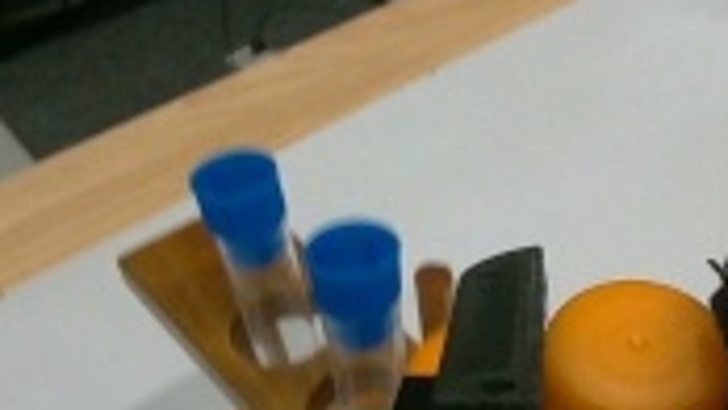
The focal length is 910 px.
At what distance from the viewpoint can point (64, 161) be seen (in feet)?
1.459

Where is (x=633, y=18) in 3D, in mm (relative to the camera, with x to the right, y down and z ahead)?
(134, -93, 444)

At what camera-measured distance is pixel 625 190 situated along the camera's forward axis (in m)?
0.346

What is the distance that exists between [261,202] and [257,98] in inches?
11.66

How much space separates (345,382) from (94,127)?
1471mm

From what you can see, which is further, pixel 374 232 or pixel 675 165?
pixel 675 165

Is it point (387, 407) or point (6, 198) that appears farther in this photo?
point (6, 198)

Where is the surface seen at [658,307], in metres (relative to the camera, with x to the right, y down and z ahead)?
(0.029, 0.010, 0.087)

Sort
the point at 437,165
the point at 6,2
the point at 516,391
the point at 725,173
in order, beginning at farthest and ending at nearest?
the point at 6,2 → the point at 437,165 → the point at 725,173 → the point at 516,391

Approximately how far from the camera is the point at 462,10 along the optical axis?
1.668ft

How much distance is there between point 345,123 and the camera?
40.5cm

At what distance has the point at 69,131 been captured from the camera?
1.570m

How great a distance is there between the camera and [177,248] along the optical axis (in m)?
0.222

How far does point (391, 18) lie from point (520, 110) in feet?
0.461

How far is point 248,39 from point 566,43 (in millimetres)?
1338

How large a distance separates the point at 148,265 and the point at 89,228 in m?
0.196

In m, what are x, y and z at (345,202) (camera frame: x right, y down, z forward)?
(-0.006, 0.000, 0.363)

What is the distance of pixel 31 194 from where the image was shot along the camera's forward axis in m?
0.429

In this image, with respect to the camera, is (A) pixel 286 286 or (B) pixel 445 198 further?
(B) pixel 445 198

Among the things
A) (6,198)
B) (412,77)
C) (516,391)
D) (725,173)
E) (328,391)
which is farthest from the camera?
(412,77)

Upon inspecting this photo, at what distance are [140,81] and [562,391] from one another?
1637 millimetres

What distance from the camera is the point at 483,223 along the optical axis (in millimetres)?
342

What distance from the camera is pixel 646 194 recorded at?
0.342 meters
